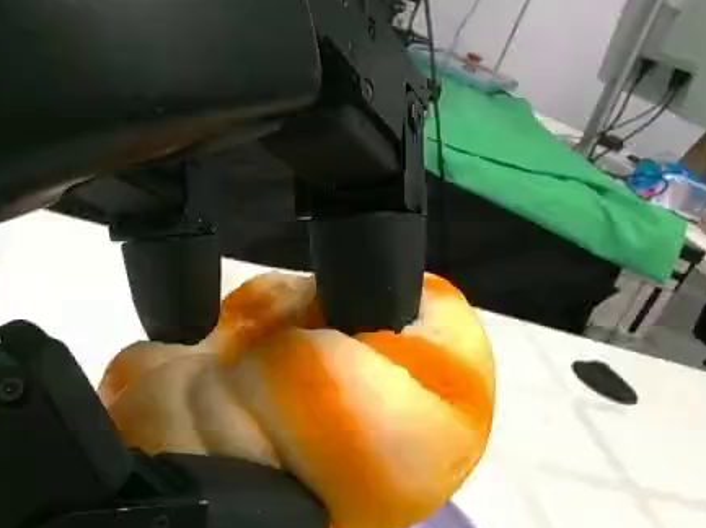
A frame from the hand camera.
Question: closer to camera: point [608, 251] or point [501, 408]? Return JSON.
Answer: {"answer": "point [501, 408]"}

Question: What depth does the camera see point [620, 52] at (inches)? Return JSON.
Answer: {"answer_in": 51.7}

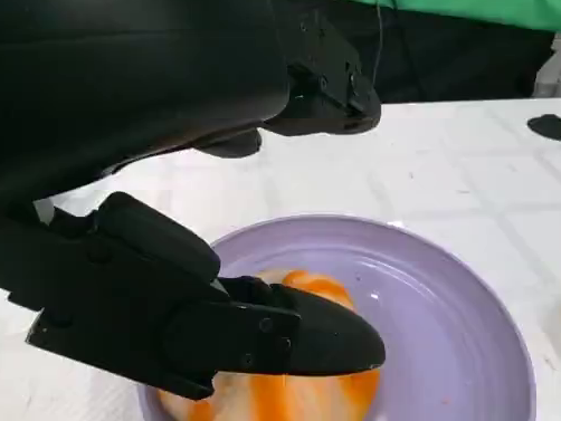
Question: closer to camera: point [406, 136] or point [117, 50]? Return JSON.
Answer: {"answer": "point [117, 50]"}

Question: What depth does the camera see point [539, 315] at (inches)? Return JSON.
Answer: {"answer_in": 10.8}

